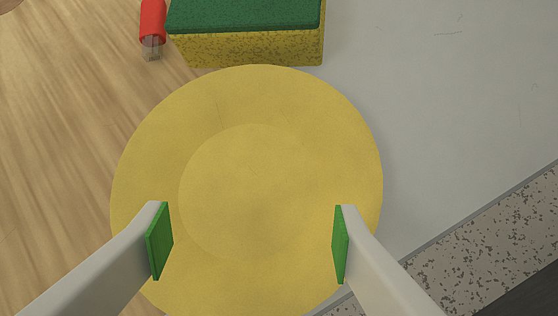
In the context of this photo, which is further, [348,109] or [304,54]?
[304,54]

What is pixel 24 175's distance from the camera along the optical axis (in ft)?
0.74

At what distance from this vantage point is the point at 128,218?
0.18m

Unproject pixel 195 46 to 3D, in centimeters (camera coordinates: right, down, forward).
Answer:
(-5.1, -6.7, 21.3)

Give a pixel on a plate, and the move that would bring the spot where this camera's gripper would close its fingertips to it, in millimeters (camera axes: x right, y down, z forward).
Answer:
(249, 189), offset (-6, -8, 58)

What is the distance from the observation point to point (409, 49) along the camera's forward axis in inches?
8.49

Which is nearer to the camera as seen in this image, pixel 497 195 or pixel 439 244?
pixel 497 195

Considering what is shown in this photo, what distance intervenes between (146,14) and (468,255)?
903mm

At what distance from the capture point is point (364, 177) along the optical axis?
17.2 centimetres

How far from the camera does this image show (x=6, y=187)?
0.22 m

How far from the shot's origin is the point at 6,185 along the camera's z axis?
0.733 ft

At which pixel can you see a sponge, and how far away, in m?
(247,32), 0.199 m

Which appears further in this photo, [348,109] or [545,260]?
[545,260]

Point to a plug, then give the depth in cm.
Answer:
(152,29), 23.9 cm

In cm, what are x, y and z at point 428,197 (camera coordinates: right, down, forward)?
(7.6, 2.0, 18.0)

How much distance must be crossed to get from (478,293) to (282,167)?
2.800 feet

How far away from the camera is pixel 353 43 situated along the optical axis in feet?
0.73

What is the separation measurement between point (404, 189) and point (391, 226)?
0.068 ft

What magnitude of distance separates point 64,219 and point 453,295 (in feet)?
2.89

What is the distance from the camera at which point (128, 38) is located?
0.843 ft
